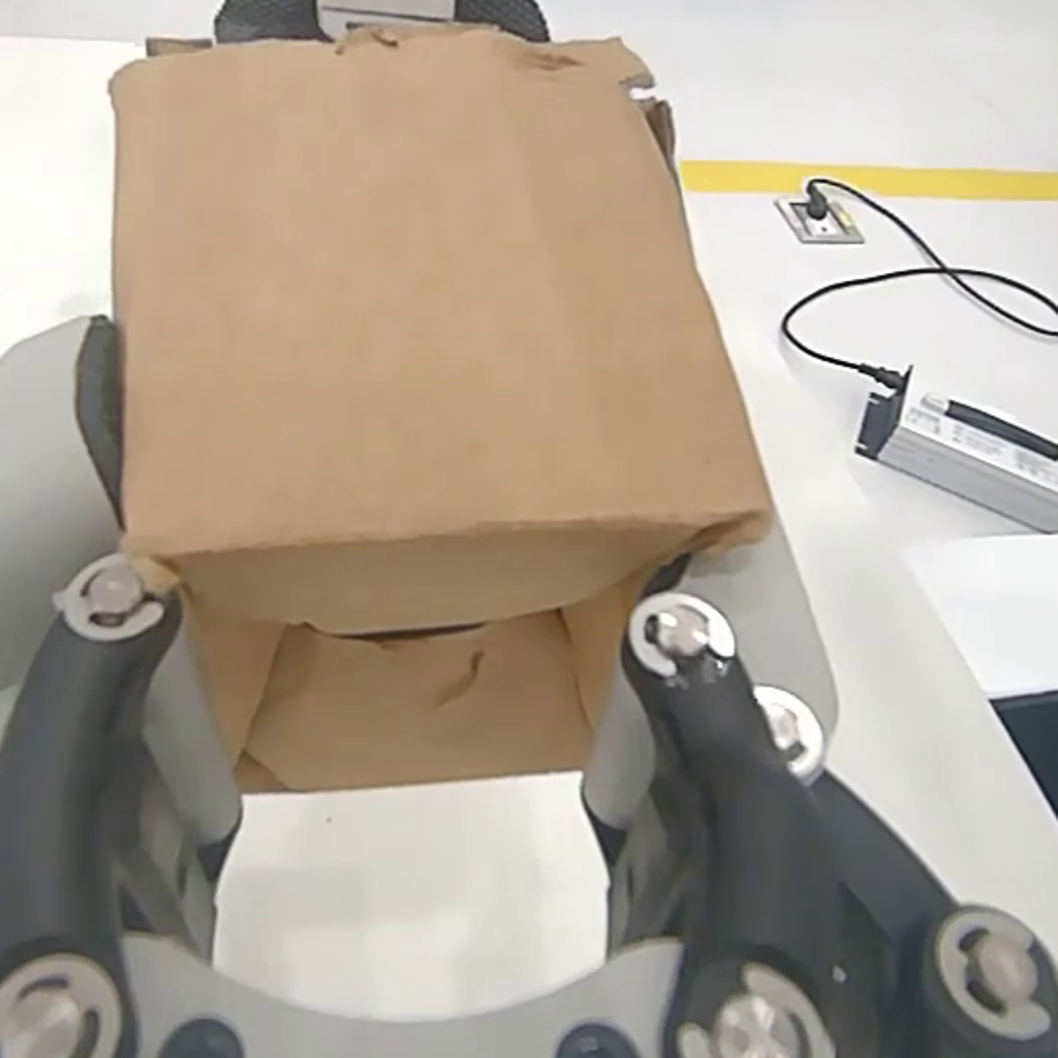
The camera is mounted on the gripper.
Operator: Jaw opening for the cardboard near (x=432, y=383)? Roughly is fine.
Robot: It's about 7 cm across.
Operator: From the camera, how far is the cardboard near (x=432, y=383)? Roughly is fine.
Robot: 10 cm from the camera.
